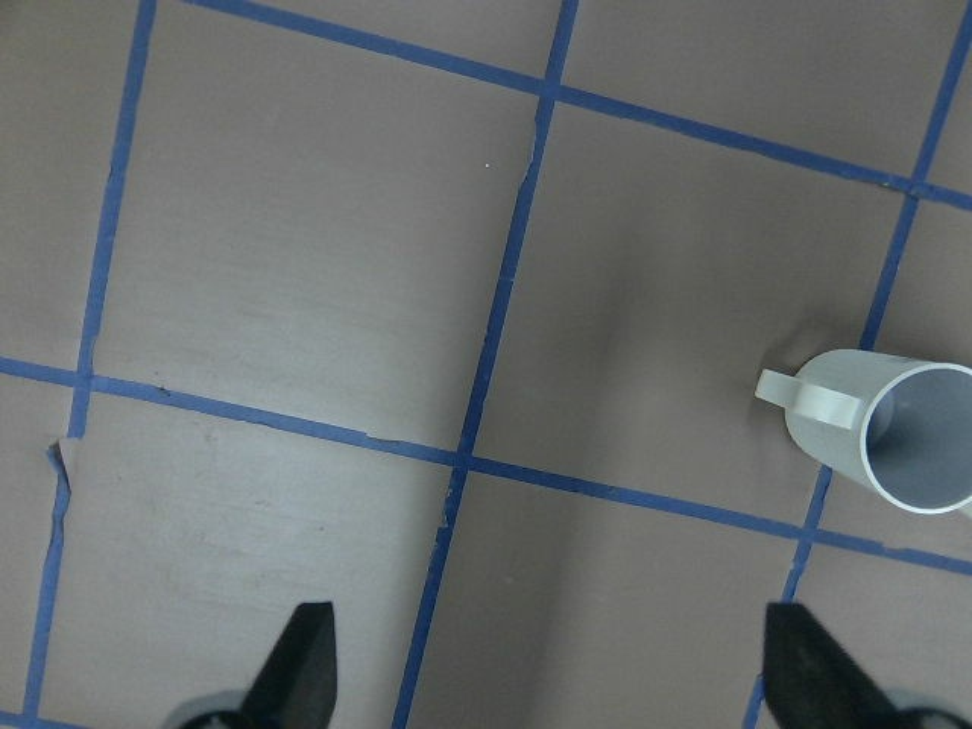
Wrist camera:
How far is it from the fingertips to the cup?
15.5 in

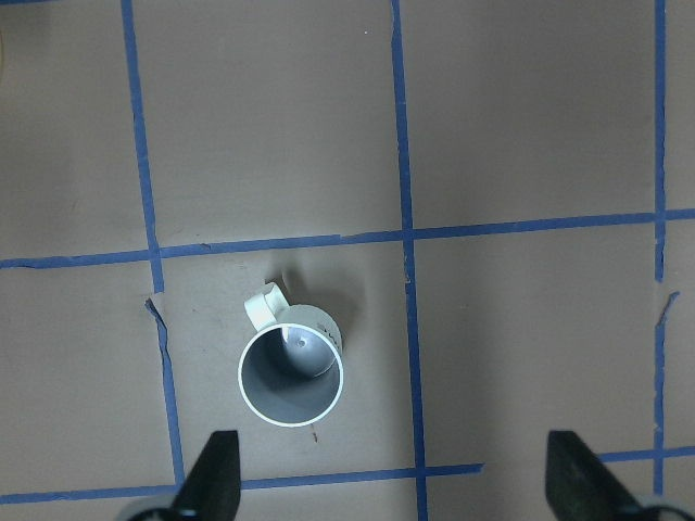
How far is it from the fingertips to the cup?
13.2 in

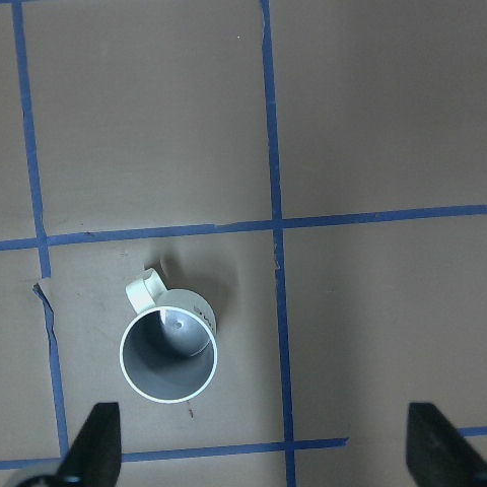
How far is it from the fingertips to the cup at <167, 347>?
13.2 in

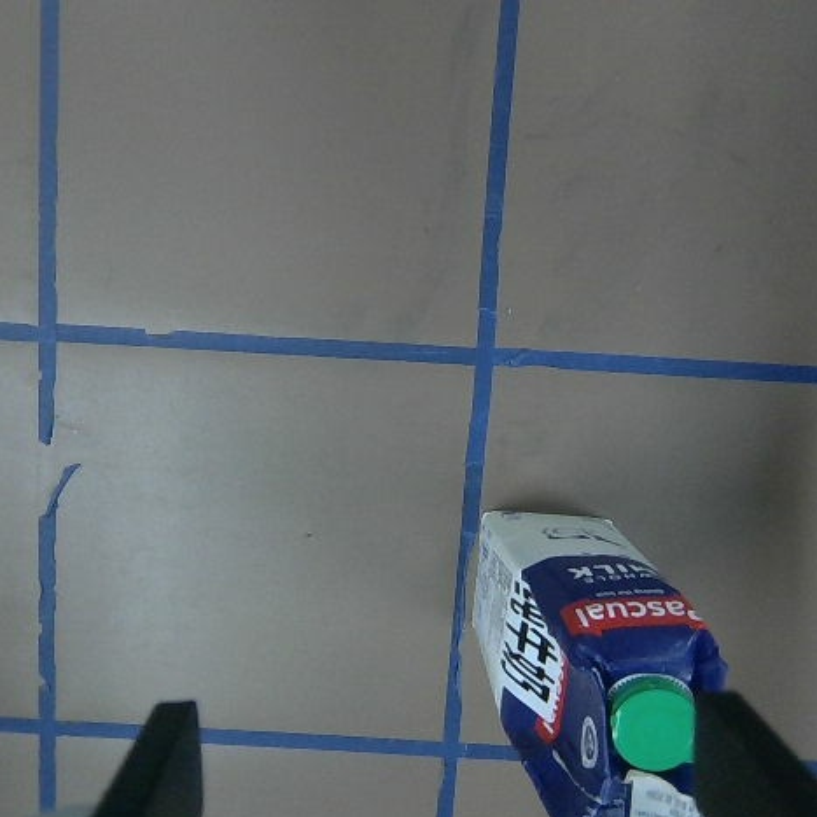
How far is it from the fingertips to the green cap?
6.0 in

